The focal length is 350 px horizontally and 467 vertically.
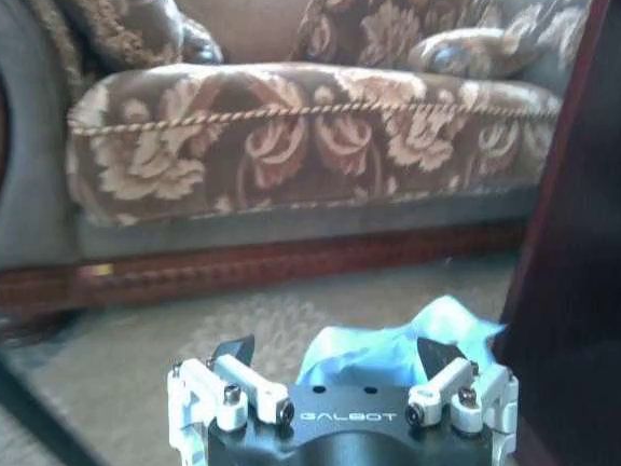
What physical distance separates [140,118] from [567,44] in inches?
46.91

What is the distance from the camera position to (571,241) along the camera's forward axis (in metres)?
0.667

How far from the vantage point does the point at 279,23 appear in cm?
146.0

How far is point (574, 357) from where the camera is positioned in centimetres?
79.2

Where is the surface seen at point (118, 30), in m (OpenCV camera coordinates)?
(-0.388, -0.306, 0.713)

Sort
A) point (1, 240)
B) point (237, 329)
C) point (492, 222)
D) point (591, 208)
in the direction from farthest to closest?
point (492, 222), point (237, 329), point (1, 240), point (591, 208)

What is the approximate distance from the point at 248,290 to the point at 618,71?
0.898 metres

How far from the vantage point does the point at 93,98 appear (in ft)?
2.242

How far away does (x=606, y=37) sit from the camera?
0.533m

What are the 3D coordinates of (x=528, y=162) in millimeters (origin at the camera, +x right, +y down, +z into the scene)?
(616, -149, 967)

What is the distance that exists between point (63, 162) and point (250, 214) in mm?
388

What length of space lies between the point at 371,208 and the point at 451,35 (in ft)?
1.802

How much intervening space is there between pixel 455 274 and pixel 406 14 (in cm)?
79.1

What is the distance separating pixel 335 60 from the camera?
4.312 feet

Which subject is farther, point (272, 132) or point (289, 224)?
point (289, 224)

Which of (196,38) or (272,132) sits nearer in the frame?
(272,132)

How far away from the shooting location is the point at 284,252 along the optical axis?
922mm

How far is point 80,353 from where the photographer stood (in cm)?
83.4

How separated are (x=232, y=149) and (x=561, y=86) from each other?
0.994 metres

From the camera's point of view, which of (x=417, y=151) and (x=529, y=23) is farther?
(x=529, y=23)

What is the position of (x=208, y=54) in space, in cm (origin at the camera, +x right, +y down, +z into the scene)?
(-32.5, -42.8, 112.5)

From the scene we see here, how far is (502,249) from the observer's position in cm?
115.4

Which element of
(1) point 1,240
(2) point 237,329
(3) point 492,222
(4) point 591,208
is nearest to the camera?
(4) point 591,208
